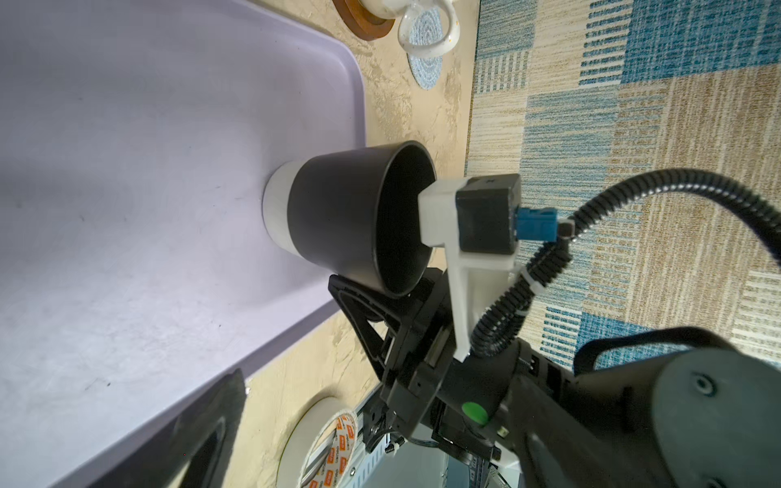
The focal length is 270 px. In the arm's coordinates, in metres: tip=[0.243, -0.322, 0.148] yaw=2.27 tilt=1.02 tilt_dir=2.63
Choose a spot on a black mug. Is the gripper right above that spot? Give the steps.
Black mug: pixel (340, 200)
Where the gripper would land: (189, 306)
Offset right in the picture: about 0.046 m
Offset up in the picture: about 0.059 m
Picture right, in the arm's axes = (cos(yaw), sin(yaw)) = (cos(2.27), sin(2.27)) = (-0.644, 0.765)
Picture up, in the arm's axes = (-sin(yaw), cos(yaw)) = (-0.765, -0.644)
Move = offset right * picture right + offset up * picture up = 0.046 * (-0.644, 0.765) + 0.059 * (-0.765, -0.644) = (-0.075, -0.003) m
Target = tip + move = (0.243, -0.322) + (-0.075, -0.003) = (0.168, -0.325) m
Length of the move = sqrt((-0.075)^2 + (-0.003)^2) = 0.075 m
Lined up (within 0.02 m)? 0.075 >= 0.02, so no
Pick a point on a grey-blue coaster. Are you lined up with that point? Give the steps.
Grey-blue coaster: pixel (427, 29)
Where the gripper would land: (189, 306)
Offset right in the picture: about 0.298 m
Offset up in the picture: about 0.259 m
Picture right, in the arm's axes = (cos(yaw), sin(yaw)) = (cos(2.27), sin(2.27)) = (-0.644, 0.765)
Picture up, in the arm's axes = (-sin(yaw), cos(yaw)) = (-0.765, -0.644)
Move = offset right * picture right + offset up * picture up = 0.298 * (-0.644, 0.765) + 0.259 * (-0.765, -0.644) = (-0.390, 0.061) m
Target = tip + move = (0.243, -0.322) + (-0.390, 0.061) = (-0.147, -0.261) m
Length of the move = sqrt((-0.390)^2 + 0.061^2) = 0.395 m
Lined up (within 0.02 m)? 0.395 >= 0.02, so no
